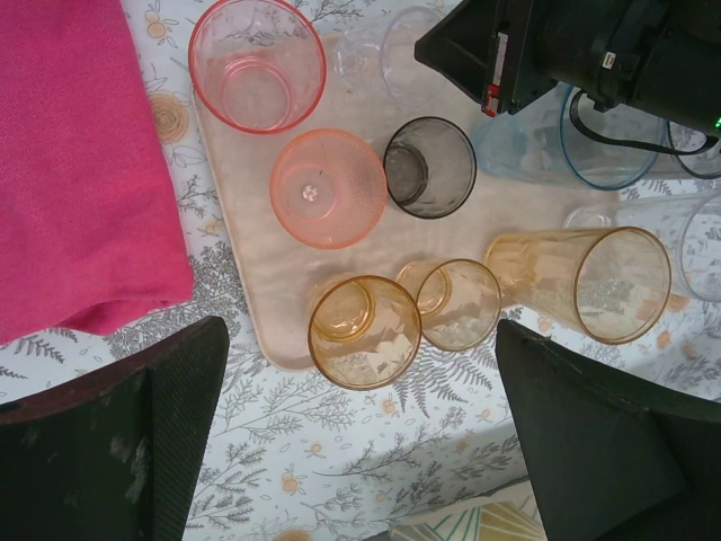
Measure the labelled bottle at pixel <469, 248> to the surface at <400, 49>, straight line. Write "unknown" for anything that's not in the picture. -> unknown
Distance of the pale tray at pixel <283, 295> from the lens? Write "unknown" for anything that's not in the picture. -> The depth is 38.5 cm.
